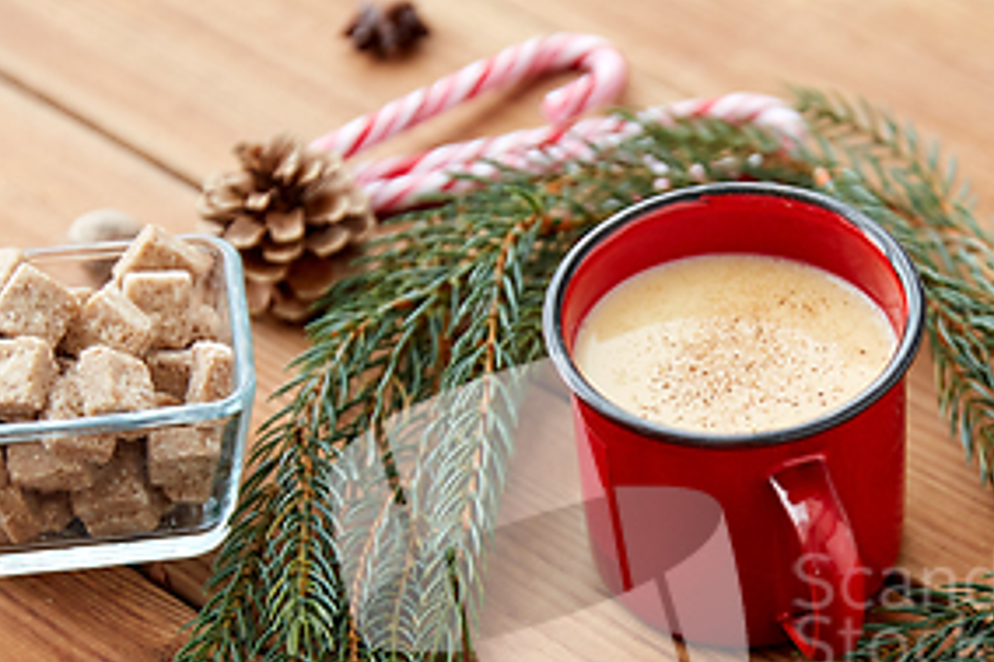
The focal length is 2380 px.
To fit around the red enamel mug @ 757,485, the fingers should spread 74 mm.
